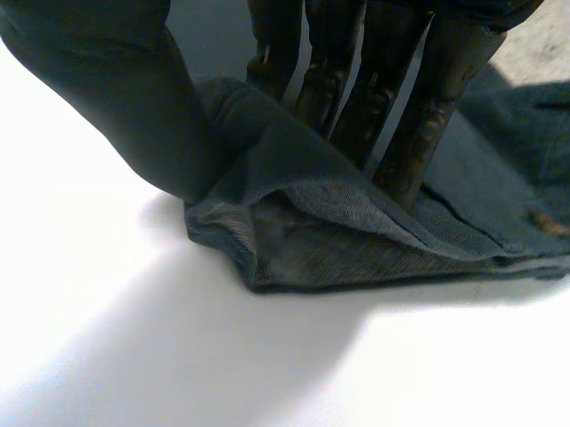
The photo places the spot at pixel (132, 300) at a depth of 27.0 cm.
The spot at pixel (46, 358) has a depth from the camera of 23.7 cm.
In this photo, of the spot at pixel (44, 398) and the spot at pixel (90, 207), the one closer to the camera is the spot at pixel (44, 398).
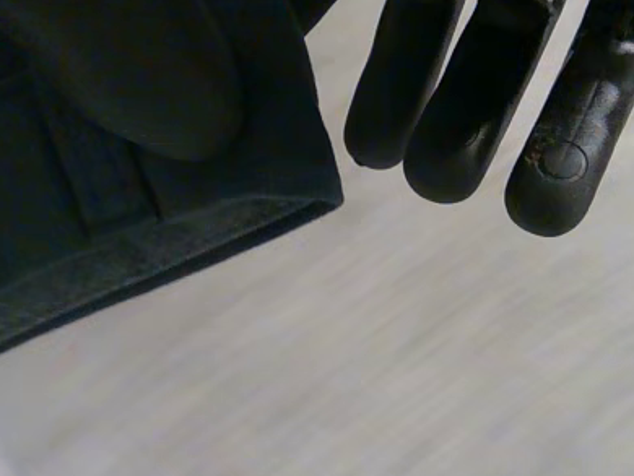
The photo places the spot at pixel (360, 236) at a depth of 42.2 cm.
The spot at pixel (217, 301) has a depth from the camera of 42.8 cm.
